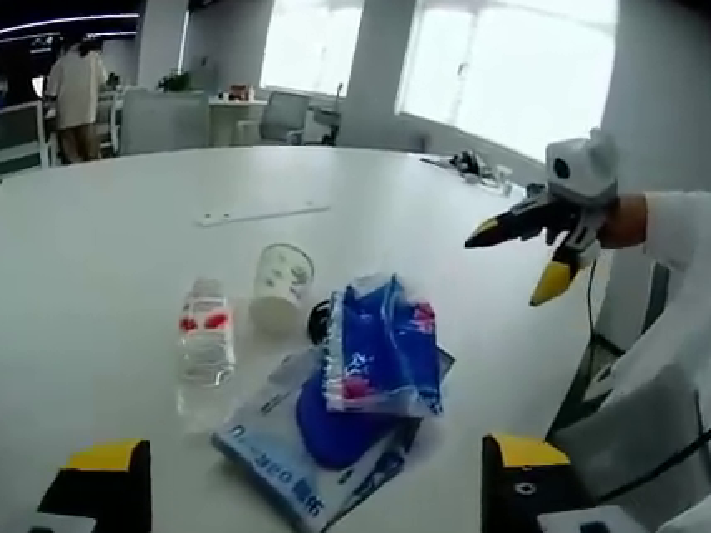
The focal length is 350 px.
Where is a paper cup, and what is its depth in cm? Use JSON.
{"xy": [279, 283], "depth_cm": 35.7}
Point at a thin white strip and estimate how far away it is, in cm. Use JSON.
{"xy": [259, 210], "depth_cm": 66.7}
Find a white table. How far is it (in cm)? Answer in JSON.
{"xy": [73, 276], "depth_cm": 39.0}
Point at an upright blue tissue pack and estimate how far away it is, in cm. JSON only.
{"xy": [382, 346], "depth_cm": 29.4}
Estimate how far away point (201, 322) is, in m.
0.287
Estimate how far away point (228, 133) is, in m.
3.335
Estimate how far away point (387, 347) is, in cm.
28.9
